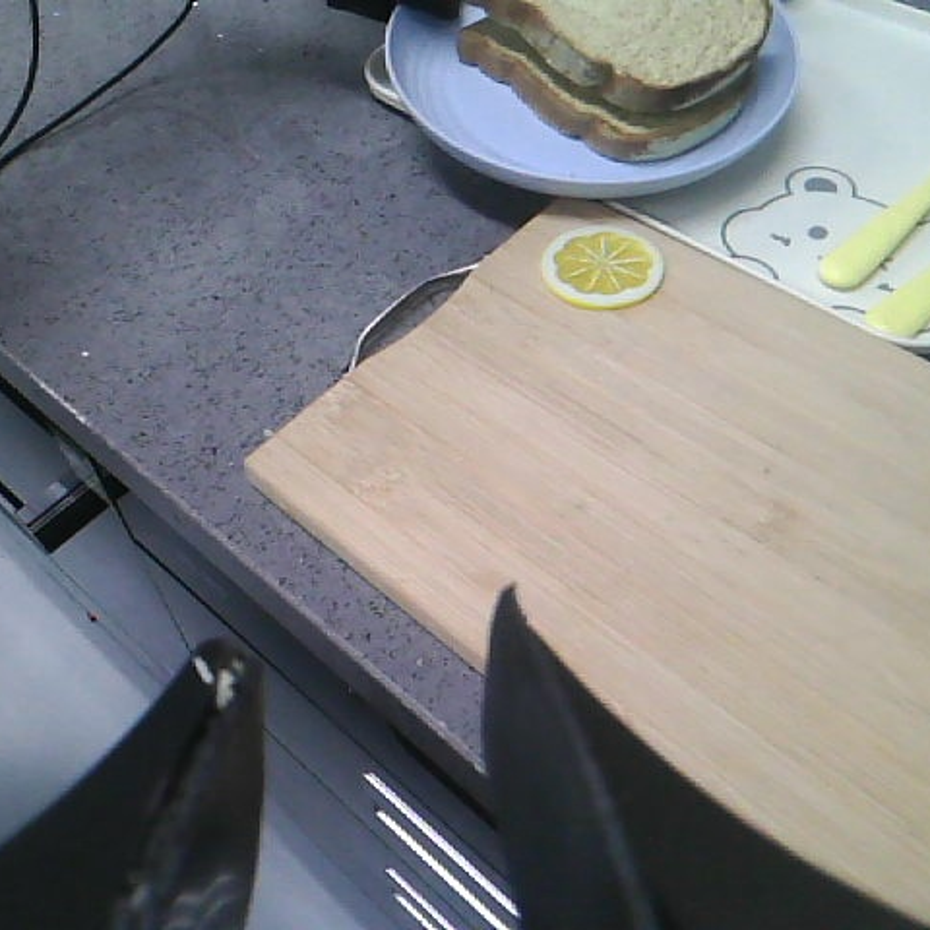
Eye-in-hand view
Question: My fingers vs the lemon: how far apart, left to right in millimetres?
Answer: 116 mm to the right

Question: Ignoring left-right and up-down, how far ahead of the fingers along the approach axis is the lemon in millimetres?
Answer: ~371 mm

